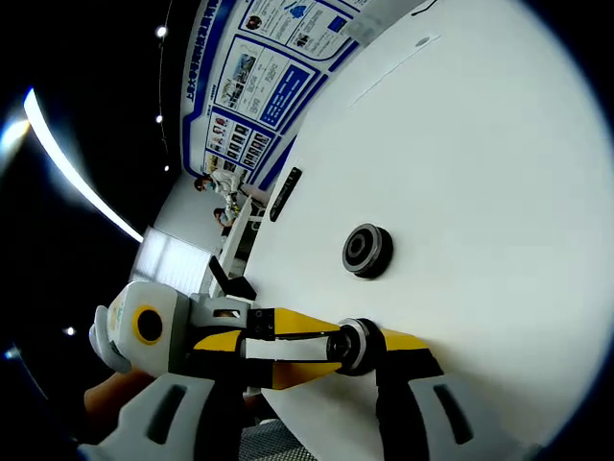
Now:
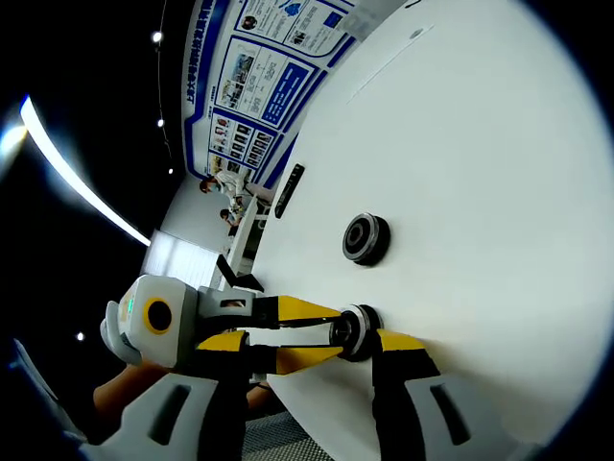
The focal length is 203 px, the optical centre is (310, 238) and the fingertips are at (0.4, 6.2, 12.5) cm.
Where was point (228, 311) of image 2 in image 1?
[222, 321]
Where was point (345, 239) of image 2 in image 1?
[346, 250]
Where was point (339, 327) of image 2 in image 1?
[337, 341]
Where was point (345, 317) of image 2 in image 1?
[344, 331]
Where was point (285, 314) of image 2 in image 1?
[281, 327]
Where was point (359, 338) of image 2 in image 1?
[359, 354]
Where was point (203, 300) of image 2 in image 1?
[196, 308]
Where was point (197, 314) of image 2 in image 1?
[189, 323]
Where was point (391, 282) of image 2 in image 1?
[393, 295]
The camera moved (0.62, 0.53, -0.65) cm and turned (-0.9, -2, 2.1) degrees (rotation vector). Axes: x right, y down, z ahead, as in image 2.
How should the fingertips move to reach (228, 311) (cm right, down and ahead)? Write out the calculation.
Same point in image 1: (222, 321)
Lens distortion: too large to triangulate
Depth by eye ≈ 15.0 cm
Right of the camera ≈ -6.8 cm
Down from the camera ≈ 6.0 cm
From the fingertips = (right, down, depth) - fingertips = (-6.8, 6.0, 15.0) - (0.4, 6.2, 12.5) = (-7.2, -0.2, 2.5) cm
Would closing now pinch that exact spot? no
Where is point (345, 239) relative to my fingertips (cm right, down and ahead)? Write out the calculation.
Same point in image 1: (346, 250)
Lens distortion: small
Corrected for the turn = (346, 250) rotated by (0.9, 2, -2.1) degrees = (354, 245)
Shift in x = 354 - 345 = 9 px, too small to triangulate
Depth by eye ≈ 17.9 cm
Right of the camera = (x - centre x) × depth / focal length = (345 - 310) × 17.9 / 203 = 3.1 cm
Down from the camera = (y - centre y) × depth / focal length = (239 - 238) × 17.9 / 203 = 0.1 cm
From the fingertips = (right, down, depth) - fingertips = (3.1, 0.1, 17.9) - (0.4, 6.2, 12.5) = (2.7, -6.1, 5.4) cm
Would closing now pinch that exact spot? no
